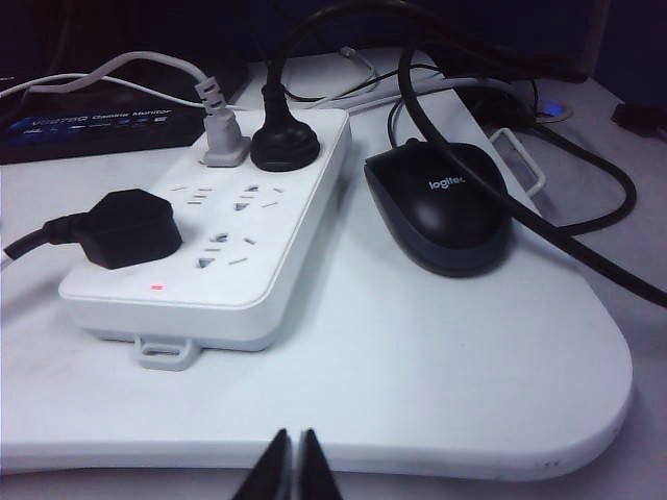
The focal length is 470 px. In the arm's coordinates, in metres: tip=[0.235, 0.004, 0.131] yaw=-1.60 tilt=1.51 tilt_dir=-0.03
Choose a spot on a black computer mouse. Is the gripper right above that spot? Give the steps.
Black computer mouse: at (444, 202)
Where the gripper would land: below the picture
Offset right in the picture ≈ 0.052 m
Offset up in the picture ≈ 0.132 m
Picture right, in the arm's axes = (cos(yaw), sin(yaw)) = (cos(-1.60), sin(-1.60)) = (-0.029, -1.000)
Picture up, in the arm's axes = (-sin(yaw), cos(yaw)) = (1.000, -0.029)
Move = offset right × picture right + offset up × picture up = 0.052 × (-0.029, -1.000) + 0.132 × (1.000, -0.029) = (0.130, -0.056) m
New position = tip + move = (0.235, 0.004) + (0.130, -0.056) = (0.365, -0.052) m
Distance to move = √(0.130² + (-0.056)²) = 0.142 m
Lined up (within 0.02 m)? 0.142 ≥ 0.02, so no
